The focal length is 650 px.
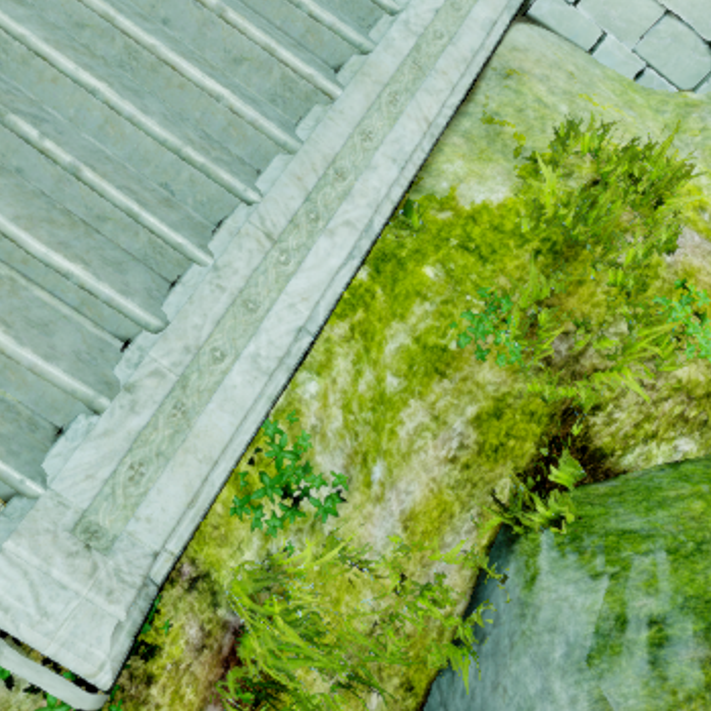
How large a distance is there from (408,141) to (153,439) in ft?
6.50

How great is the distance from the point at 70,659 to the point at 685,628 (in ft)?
9.19

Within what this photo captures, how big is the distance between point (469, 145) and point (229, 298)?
2473 millimetres

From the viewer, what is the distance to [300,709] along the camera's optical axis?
11.4 ft

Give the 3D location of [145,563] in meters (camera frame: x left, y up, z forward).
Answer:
(0.79, -0.77, 2.49)

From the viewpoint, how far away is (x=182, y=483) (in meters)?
2.62

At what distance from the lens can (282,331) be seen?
291 cm

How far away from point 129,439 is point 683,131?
5333 millimetres

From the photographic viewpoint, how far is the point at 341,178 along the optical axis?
127 inches

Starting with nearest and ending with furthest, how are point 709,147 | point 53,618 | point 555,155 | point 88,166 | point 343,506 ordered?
point 53,618, point 88,166, point 343,506, point 555,155, point 709,147

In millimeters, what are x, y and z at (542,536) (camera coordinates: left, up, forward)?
(-1047, -1005, 3877)

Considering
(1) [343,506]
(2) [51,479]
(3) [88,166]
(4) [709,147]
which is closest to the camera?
(2) [51,479]

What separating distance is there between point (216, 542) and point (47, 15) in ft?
9.09

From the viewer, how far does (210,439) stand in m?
2.70

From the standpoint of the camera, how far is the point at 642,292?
14.1ft

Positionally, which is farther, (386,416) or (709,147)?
(709,147)

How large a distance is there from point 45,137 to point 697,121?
211 inches

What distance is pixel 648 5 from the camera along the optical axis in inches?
229

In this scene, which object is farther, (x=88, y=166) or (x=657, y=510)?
(x=657, y=510)

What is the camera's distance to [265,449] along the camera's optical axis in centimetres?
341

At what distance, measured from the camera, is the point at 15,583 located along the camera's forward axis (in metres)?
2.28

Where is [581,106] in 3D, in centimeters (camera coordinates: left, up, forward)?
(-179, 199, 514)

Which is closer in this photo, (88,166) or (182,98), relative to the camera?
(88,166)
